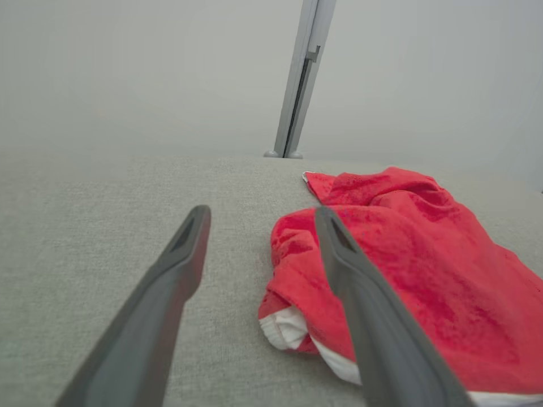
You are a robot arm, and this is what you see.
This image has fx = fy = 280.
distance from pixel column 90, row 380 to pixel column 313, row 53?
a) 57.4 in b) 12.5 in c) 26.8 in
c) 26.8 in
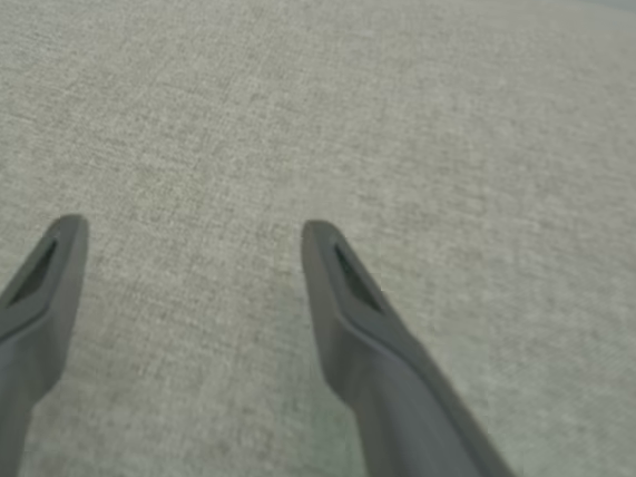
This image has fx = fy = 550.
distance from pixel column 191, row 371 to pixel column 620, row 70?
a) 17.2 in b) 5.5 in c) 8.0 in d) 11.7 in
c) 8.0 in
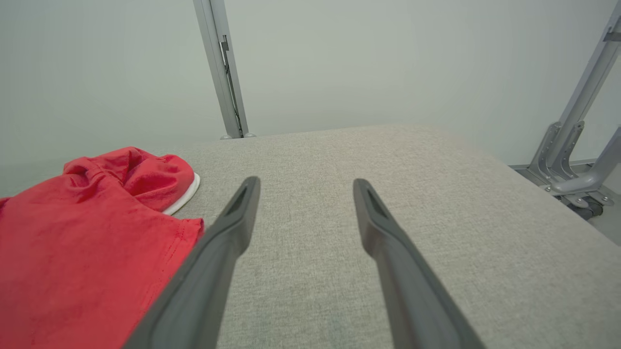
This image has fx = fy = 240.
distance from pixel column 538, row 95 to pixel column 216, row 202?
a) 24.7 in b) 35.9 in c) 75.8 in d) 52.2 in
b) 35.9 in
